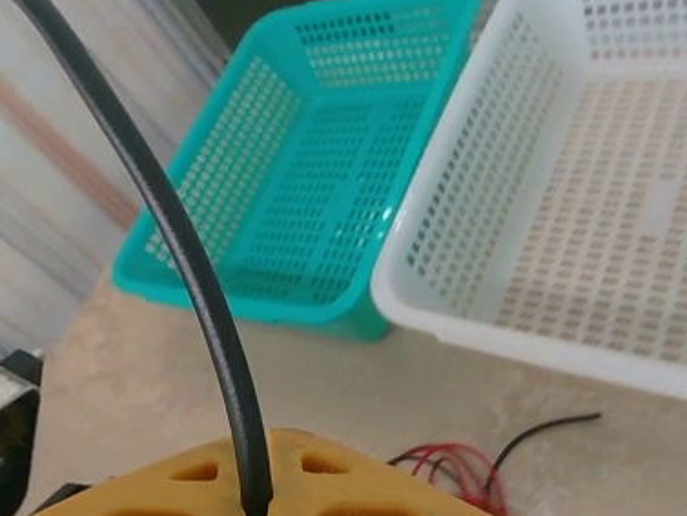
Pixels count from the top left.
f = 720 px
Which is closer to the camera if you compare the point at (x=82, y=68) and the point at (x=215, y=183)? The point at (x=82, y=68) is nearer the lens.
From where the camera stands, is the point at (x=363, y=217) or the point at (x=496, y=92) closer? The point at (x=496, y=92), I think.
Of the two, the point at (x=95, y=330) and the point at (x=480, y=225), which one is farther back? The point at (x=95, y=330) is further away.
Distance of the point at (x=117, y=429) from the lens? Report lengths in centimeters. I'd say 66.2 centimetres.
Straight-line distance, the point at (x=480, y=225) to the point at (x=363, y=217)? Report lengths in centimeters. I'd say 13.9 centimetres.
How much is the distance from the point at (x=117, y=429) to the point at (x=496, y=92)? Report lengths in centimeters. Estimated: 44.9 centimetres.
